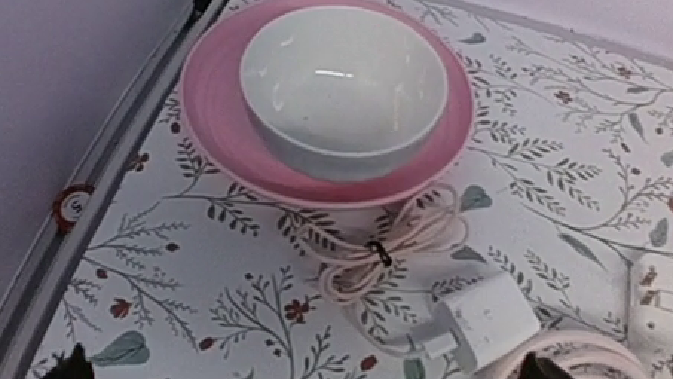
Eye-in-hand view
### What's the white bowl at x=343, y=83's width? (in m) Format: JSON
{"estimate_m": 0.112}

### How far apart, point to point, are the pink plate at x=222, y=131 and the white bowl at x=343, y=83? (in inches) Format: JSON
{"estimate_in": 3.2}

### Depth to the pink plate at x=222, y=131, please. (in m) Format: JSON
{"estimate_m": 0.308}

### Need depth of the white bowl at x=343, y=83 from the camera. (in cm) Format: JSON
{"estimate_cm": 32.1}

